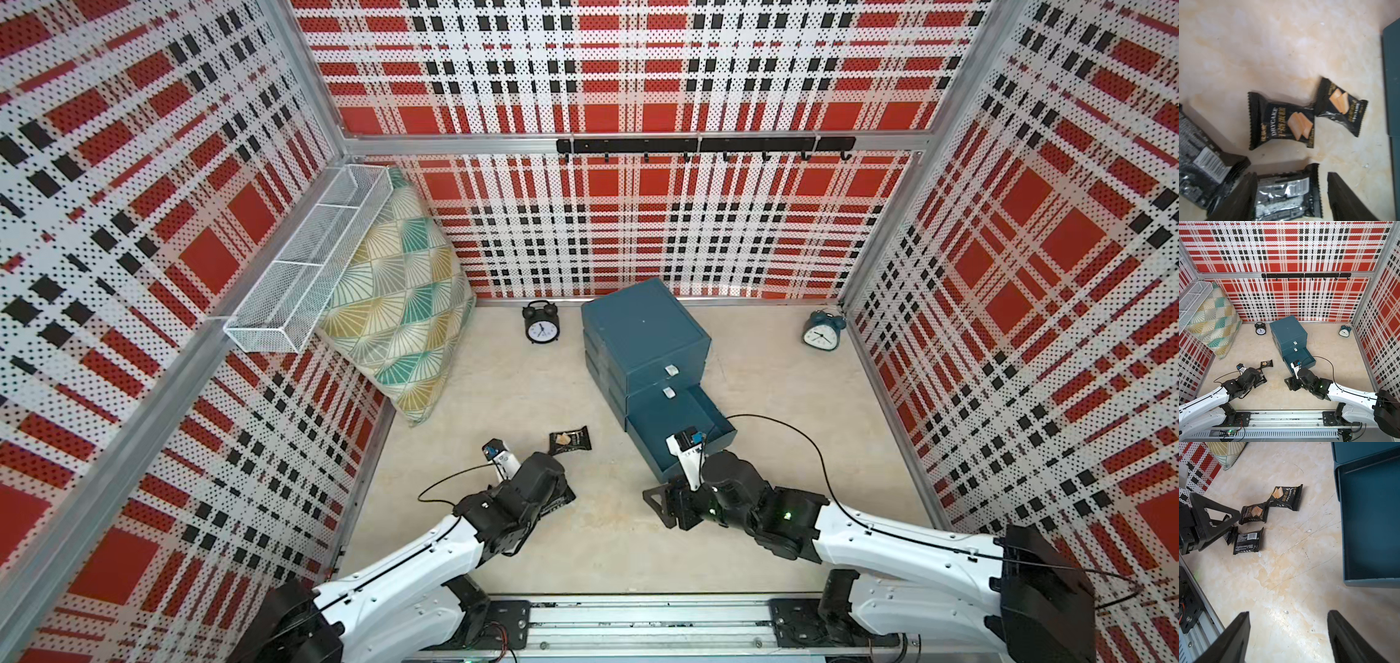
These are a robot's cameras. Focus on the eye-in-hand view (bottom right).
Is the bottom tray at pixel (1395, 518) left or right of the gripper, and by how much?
Right 15.7 centimeters.
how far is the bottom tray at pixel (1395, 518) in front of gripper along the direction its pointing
About 11.9 centimeters.
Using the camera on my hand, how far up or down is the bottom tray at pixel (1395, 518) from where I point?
Up 4.6 centimeters.
